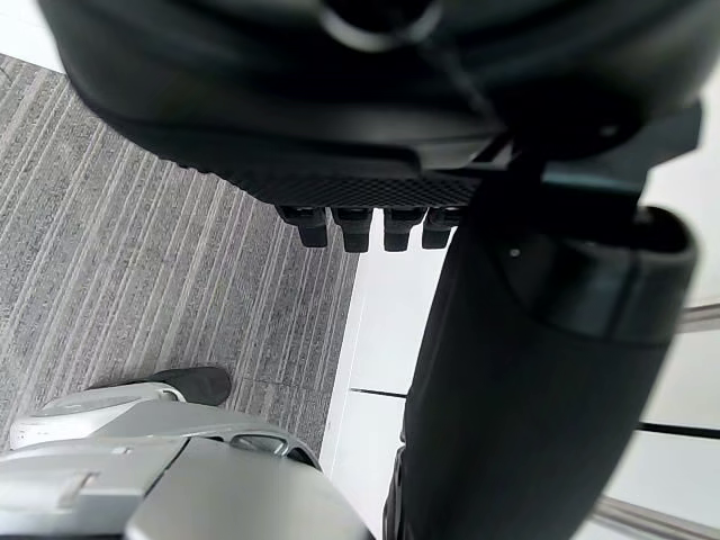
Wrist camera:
Query: Which is the more faraway one, the spot at (41, 308) or the spot at (663, 377)?
Result: the spot at (41, 308)
Query: what is distance of the grey shoe to the camera
Give it in centimeters.
Result: ~50.4 centimetres
Query: What is the depth value of the spot at (182, 308) (centimeters)?
Result: ~53.8 centimetres
